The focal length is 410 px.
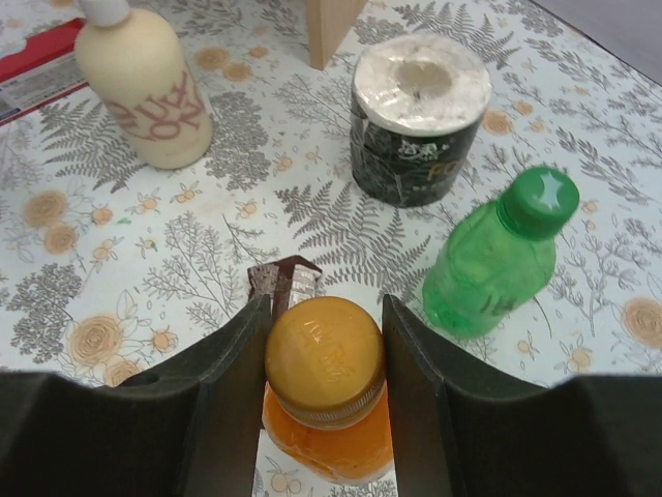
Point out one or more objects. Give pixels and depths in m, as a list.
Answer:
- orange bottle (326, 456): 0.158 m
- orange cap (323, 362): 0.122 m
- counter (208, 260): 0.346 m
- green bottle (486, 271): 0.215 m

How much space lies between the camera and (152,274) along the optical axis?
0.341 meters

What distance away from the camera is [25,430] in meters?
0.034

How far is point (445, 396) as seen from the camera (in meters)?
0.068

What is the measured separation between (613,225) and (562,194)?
228 mm

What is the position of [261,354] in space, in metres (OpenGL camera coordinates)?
(-0.021, -0.031, -0.123)

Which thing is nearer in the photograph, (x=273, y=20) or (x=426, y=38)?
(x=426, y=38)

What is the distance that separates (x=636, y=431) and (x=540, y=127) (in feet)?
1.438

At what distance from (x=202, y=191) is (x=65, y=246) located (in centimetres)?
12.7

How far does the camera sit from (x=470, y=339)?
0.306 metres

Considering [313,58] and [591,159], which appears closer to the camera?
[591,159]

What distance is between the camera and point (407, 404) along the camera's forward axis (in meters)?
0.101

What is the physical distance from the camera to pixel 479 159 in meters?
0.387

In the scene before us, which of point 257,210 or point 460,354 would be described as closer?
point 460,354

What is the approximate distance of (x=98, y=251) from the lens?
0.352 metres

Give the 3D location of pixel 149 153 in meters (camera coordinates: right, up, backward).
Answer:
(-0.164, 0.089, -0.363)

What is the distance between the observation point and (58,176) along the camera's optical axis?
0.389 meters

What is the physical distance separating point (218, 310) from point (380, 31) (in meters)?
0.371
